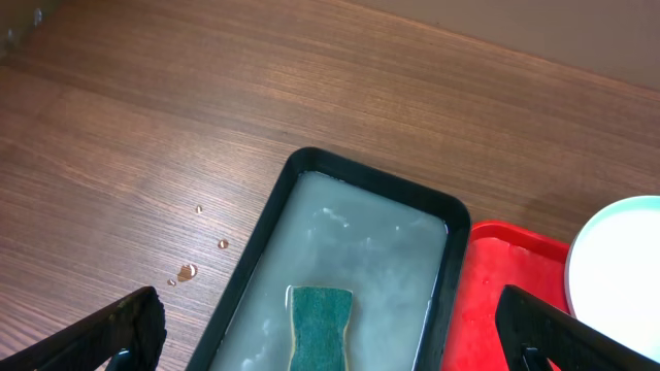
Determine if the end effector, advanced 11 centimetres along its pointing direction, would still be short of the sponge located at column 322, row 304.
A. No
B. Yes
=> B
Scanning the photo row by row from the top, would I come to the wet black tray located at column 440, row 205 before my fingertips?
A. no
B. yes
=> B
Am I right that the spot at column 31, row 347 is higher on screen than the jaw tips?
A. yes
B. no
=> B
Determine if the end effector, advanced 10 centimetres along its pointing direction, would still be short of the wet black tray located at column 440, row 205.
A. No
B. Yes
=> B
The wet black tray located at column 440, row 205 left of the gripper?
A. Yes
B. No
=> B
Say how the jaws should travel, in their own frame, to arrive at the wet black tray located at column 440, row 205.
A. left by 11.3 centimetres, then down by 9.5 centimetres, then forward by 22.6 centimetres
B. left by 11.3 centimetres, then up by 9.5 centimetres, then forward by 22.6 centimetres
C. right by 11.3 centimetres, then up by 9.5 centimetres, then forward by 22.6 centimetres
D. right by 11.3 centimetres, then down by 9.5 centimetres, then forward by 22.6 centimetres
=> D
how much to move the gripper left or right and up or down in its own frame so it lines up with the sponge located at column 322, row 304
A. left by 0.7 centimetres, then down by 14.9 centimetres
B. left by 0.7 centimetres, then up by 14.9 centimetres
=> A
